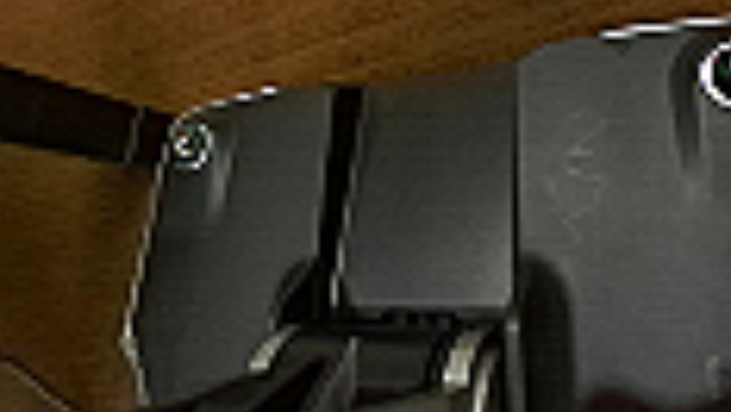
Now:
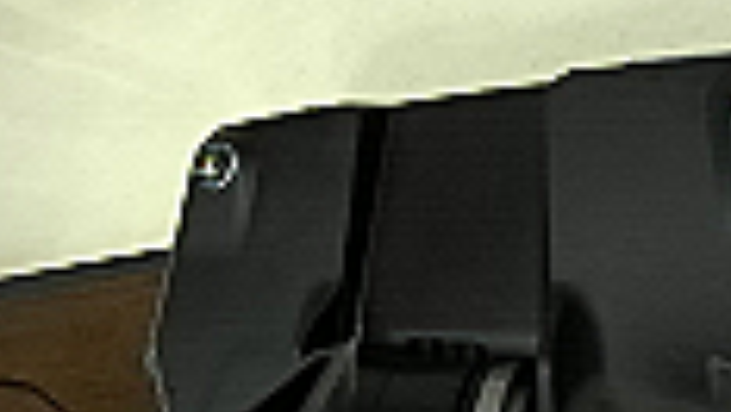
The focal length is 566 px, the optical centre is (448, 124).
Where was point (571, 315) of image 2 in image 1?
[540, 280]
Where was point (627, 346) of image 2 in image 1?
[593, 311]
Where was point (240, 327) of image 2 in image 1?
[216, 305]
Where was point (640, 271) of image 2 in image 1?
[606, 239]
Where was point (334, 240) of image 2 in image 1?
[308, 217]
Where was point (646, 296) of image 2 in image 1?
[612, 263]
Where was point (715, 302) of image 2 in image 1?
[677, 267]
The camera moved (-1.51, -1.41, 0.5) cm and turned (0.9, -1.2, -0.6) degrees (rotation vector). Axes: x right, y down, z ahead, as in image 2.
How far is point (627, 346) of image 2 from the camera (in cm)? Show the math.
Match in image 1: (593, 311)
Lens distortion: small
With the camera's turn undone = (593, 311) rotated by (-0.9, 1.2, 0.6) degrees = (604, 324)
Parallax in x = 604 - 627 = -23 px
Pixels from centre = 604 - 448 = 156 px
Depth = (focal length × move right - pixels from centre × move ahead) / parallax = (566 × (-1.51) - 156 × 0.5) / (-23) = (-854.66 - 78) / (-23) = -932.66 / (-23) = 40.6 cm
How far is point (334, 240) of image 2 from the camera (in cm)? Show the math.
Match in image 1: (308, 217)
Lens distortion: small
With the camera's turn undone = (308, 217) rotated by (-0.9, 1.2, 0.6) degrees = (319, 224)
Parallax in y = 224 - 240 = -16 px
Pixels from centre = 224 - 124 = 100 px
Depth = (focal length × move down - pixels from centre × move ahead) / parallax = (566 × (-1.41) - 100 × 0.5) / (-16) = (-798.06 - 50) / (-16) = -848.06 / (-16) = 53.0 cm
